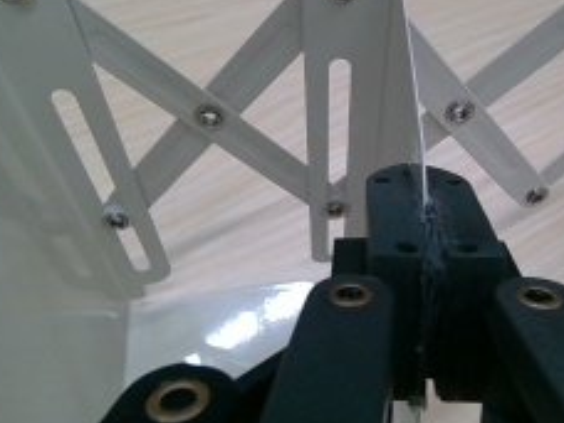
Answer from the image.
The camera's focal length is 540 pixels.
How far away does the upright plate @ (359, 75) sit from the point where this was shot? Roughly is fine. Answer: Approximately 14 cm.
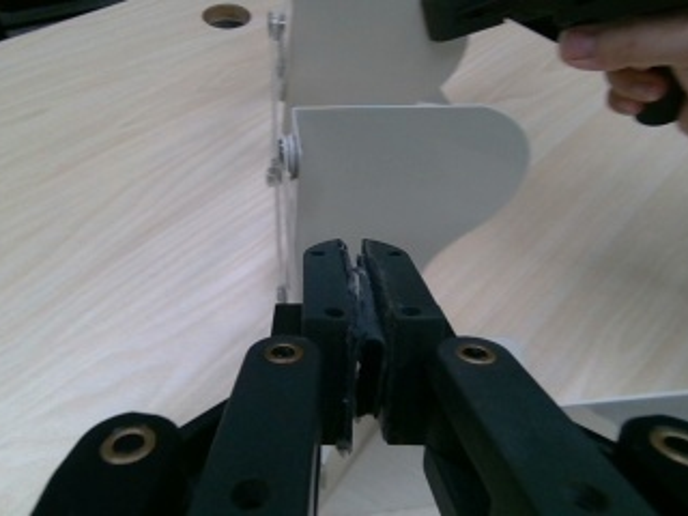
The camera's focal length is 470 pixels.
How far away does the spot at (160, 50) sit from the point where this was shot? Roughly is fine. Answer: Approximately 42 cm.
